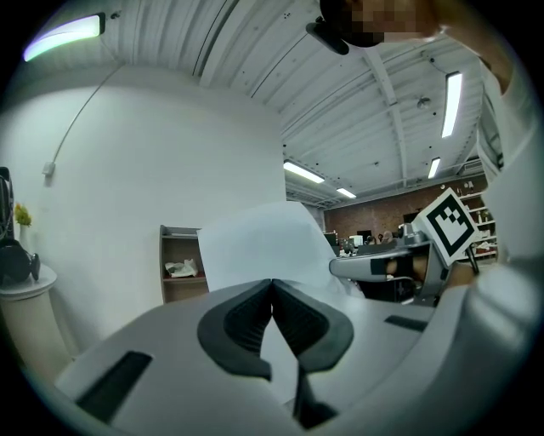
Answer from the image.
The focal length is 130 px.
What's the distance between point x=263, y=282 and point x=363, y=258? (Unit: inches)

Estimated: 4.8 in.

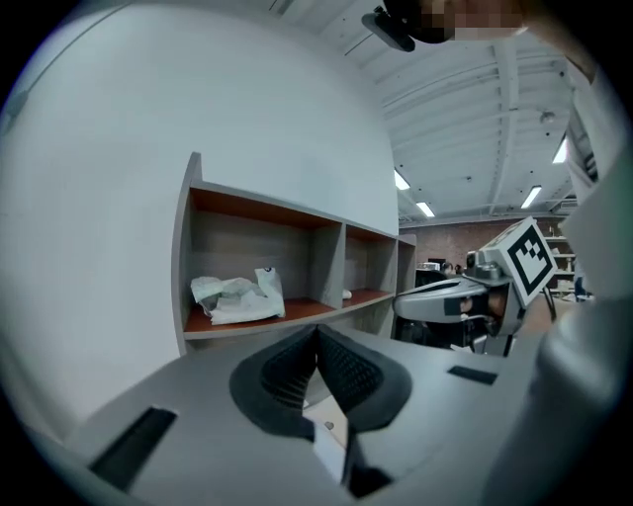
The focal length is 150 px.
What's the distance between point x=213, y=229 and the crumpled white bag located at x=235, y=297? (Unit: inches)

Estimated: 6.6 in.

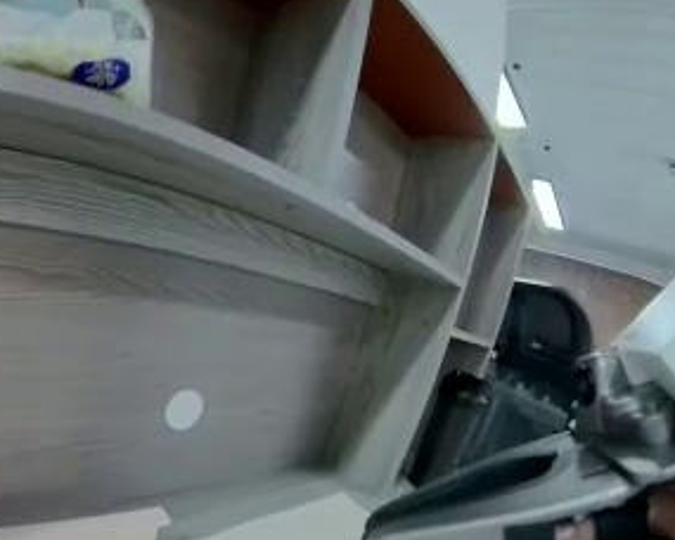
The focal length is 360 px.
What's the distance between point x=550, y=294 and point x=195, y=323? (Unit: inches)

Estimated: 27.5 in.

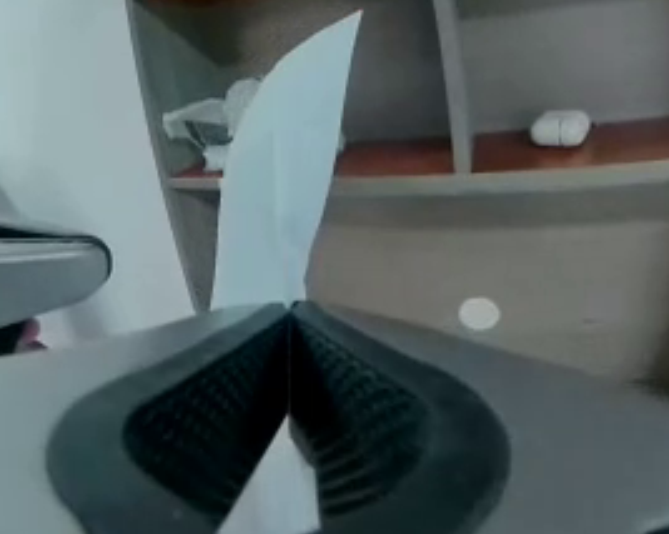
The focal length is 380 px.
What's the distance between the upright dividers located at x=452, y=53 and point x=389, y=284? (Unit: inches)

Estimated: 12.7 in.

